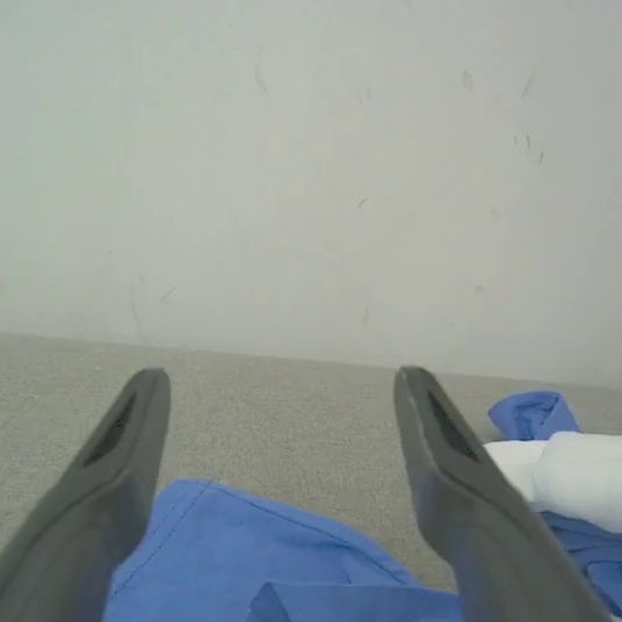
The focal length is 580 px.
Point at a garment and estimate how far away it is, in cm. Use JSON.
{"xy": [530, 413], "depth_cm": 38.4}
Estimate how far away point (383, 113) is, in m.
0.58
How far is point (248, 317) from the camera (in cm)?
66.2
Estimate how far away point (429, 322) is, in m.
0.68
